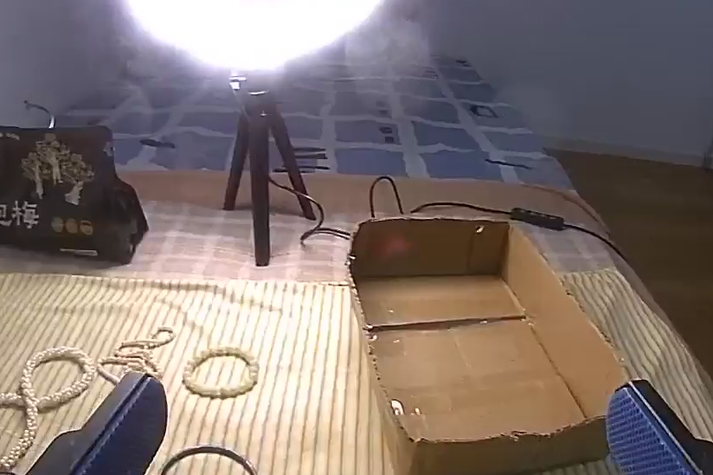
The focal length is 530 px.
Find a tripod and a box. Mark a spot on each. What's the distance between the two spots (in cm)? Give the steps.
Tripod: pixel (260, 117), depth ≈ 53.6 cm
Box: pixel (496, 378), depth ≈ 41.6 cm
Gap across the image ≈ 32.3 cm
Depth gap = 53.6 - 41.6 = 12.0 cm
Straight-line distance = √(gap across the image² + depth gap²) = √(32.3² + 12.0²) = 34.5 cm
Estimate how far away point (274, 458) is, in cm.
33.5
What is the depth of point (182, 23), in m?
0.459
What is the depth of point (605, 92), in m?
1.866
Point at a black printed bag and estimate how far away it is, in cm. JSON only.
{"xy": [29, 187], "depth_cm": 48.5}
